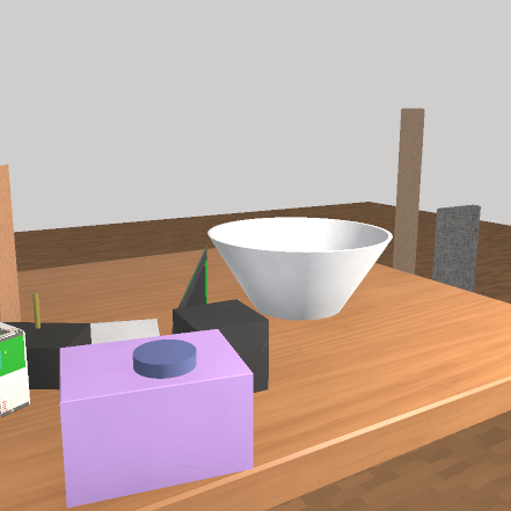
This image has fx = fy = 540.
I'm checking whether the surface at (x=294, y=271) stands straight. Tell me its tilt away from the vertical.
31°
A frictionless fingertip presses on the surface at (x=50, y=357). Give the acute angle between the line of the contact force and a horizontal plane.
0°
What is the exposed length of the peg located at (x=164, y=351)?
0.8 cm
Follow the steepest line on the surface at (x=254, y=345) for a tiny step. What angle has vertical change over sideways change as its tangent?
90°
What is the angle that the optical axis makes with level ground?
13°
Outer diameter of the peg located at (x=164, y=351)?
3.5 cm
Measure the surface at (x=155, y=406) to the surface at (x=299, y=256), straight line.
23.0 cm
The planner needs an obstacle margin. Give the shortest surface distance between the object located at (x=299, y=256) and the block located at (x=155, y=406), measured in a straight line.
13.7 cm
